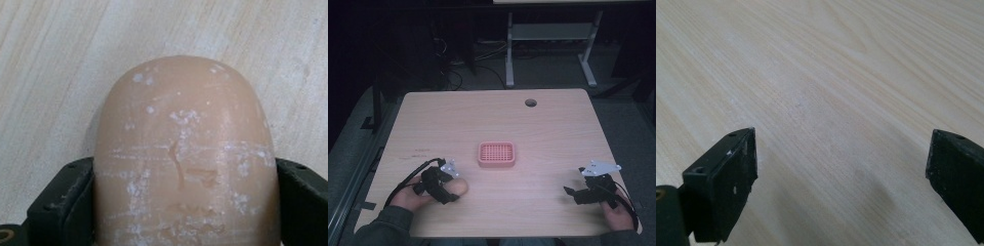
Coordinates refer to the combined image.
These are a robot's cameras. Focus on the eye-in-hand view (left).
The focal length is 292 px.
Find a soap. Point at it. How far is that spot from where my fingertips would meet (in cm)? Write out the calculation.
Where the fingertips would meet: at (184, 176), depth ≈ 11.2 cm
Soap: at (184, 194), depth ≈ 7.2 cm
Ahead = object depth − fingertip depth = 7.2 − 11.2 = -4.0 cm
Right of the fingertips ≈ -0.4 cm
Down from the fingertips ≈ 0.2 cm
Total distance = √(ahead² + right² + down²) = √((-4.0)² + (-0.4)² + 0.2²) = 4.0 cm
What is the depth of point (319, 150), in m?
0.11
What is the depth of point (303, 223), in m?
0.08
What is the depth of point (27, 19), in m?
0.12
